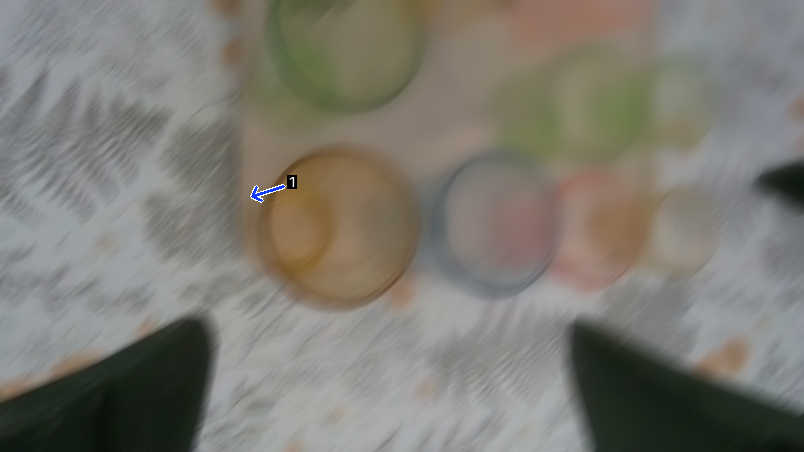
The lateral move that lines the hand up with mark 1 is 0.099 metres to the left.
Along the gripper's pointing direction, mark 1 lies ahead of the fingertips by 0.221 metres.
